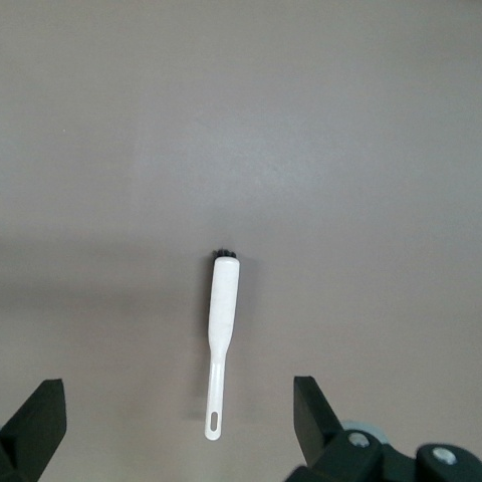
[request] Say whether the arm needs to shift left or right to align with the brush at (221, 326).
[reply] right
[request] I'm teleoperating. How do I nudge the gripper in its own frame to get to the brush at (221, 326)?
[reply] right by 1.5 inches, down by 4.7 inches, forward by 16.5 inches
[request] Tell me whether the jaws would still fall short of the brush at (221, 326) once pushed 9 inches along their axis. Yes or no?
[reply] yes
